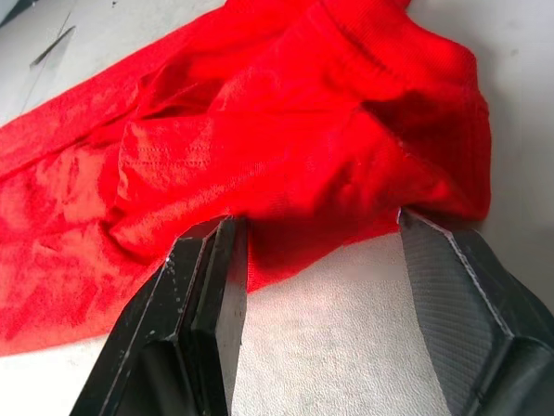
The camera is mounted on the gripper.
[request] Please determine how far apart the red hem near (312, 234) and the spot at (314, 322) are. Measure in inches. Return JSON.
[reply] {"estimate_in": 1.6}
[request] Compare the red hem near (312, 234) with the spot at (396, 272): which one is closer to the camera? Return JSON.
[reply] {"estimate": "red hem near (312, 234)"}
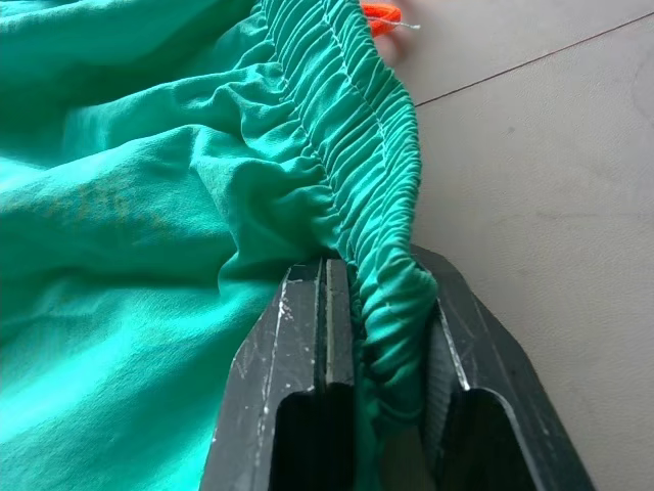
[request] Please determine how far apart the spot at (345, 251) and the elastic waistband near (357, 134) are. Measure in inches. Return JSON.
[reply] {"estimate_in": 1.0}
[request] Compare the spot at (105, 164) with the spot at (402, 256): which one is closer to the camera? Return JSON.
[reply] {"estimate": "spot at (402, 256)"}
